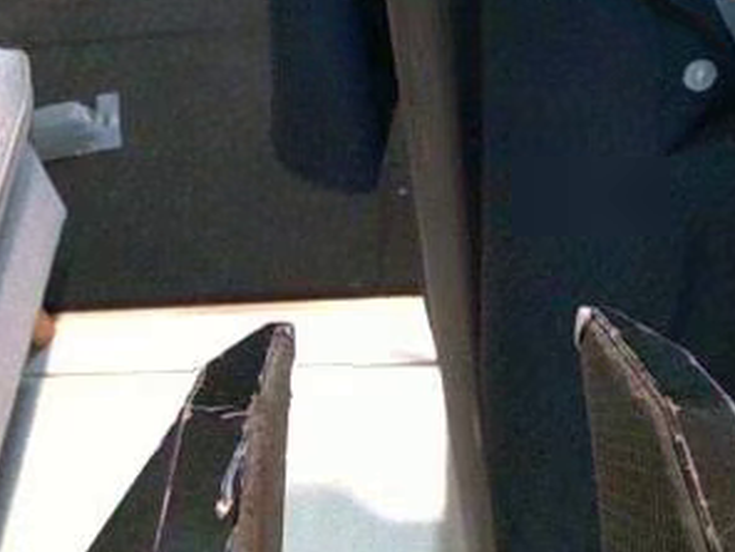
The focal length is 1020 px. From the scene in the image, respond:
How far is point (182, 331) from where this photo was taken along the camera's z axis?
3.278 ft

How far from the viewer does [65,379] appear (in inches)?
38.62

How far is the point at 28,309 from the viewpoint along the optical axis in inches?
33.16

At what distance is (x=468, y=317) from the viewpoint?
349 mm

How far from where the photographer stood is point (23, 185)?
82.5 cm

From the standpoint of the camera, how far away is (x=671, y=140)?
304mm

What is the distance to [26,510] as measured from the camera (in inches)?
35.71

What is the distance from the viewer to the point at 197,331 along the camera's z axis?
3.272ft
